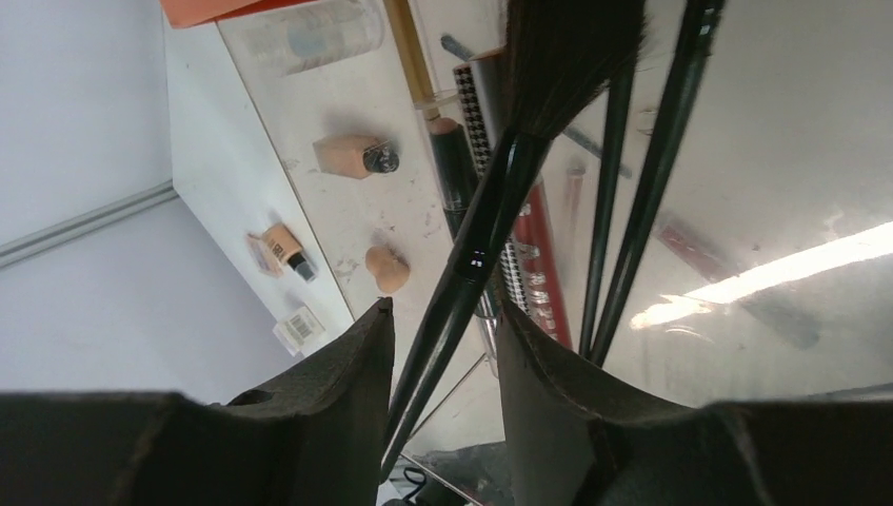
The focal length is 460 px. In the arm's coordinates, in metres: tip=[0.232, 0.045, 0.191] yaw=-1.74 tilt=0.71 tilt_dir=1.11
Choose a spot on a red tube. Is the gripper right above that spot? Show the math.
Red tube: pixel (531, 224)
Spot straight below the gripper: (445, 304)
Offset right in the picture ≈ 0.012 m
Offset up in the picture ≈ 0.023 m
Picture right, in the arm's axes = (cos(yaw), sin(yaw)) = (cos(-1.74), sin(-1.74)) = (-0.168, -0.986)
Picture up, in the arm's axes = (-sin(yaw), cos(yaw)) = (0.986, -0.168)
Move = offset right · picture right + offset up · picture up = 0.012 · (-0.168, -0.986) + 0.023 · (0.986, -0.168) = (0.021, -0.016) m
Goal = tip + move = (0.232, 0.045) + (0.021, -0.016) = (0.253, 0.029) m
Length of the move = √(0.021² + (-0.016)²) = 0.026 m
Lined up (within 0.02 m)? 0.026 ≥ 0.02, so no
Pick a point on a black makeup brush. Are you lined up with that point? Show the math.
Black makeup brush: pixel (572, 37)
Spot straight below the gripper: (445, 304)
Offset right in the picture ≈ 0.018 m
Offset up in the picture ≈ 0.081 m
Picture right, in the arm's axes = (cos(yaw), sin(yaw)) = (cos(-1.74), sin(-1.74)) = (-0.168, -0.986)
Picture up, in the arm's axes = (-sin(yaw), cos(yaw)) = (0.986, -0.168)
Move = offset right · picture right + offset up · picture up = 0.018 · (-0.168, -0.986) + 0.081 · (0.986, -0.168) = (0.077, -0.031) m
Goal = tip + move = (0.232, 0.045) + (0.077, -0.031) = (0.309, 0.014) m
Length of the move = √(0.077² + (-0.031)²) = 0.083 m
Lined up (within 0.02 m)? 0.083 ≥ 0.02, so no
